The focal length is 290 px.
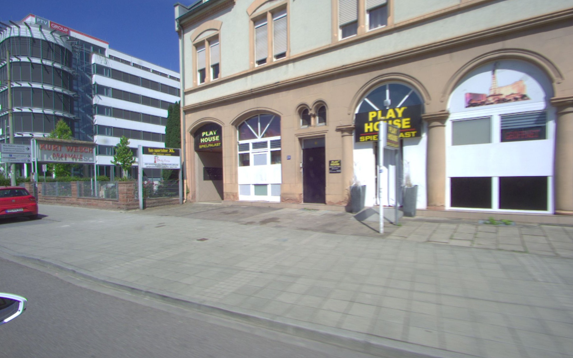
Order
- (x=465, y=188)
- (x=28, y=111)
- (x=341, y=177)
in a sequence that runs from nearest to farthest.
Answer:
1. (x=465, y=188)
2. (x=341, y=177)
3. (x=28, y=111)

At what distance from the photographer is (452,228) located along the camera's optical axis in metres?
7.19

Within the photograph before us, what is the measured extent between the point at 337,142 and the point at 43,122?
4505 centimetres

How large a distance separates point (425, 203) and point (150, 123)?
56210 millimetres

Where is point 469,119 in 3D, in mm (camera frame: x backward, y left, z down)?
(-8327, -5182, -1609)

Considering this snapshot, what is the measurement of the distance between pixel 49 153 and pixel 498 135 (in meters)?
28.5

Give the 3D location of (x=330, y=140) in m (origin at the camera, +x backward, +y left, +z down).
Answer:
(-10.72, -1.60, -1.36)

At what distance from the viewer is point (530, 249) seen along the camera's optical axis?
5.35 metres

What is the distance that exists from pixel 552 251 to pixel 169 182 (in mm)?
15858

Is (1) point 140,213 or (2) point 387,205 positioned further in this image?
(1) point 140,213

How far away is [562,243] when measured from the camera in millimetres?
5638

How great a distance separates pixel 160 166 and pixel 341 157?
30.9 ft

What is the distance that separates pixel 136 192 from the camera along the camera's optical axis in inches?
588

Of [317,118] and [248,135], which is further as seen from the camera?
[248,135]

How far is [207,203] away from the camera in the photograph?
47.5 ft

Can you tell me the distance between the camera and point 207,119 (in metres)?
14.7

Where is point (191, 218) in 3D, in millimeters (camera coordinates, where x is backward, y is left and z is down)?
(-10111, 3297, 1322)

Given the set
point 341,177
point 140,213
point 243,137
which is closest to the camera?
point 341,177

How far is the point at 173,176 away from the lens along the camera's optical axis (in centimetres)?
1556

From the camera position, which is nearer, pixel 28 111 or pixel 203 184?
pixel 203 184

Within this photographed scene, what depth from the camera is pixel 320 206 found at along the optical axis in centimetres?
1078

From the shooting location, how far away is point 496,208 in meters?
7.94

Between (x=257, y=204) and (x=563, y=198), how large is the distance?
9668 mm
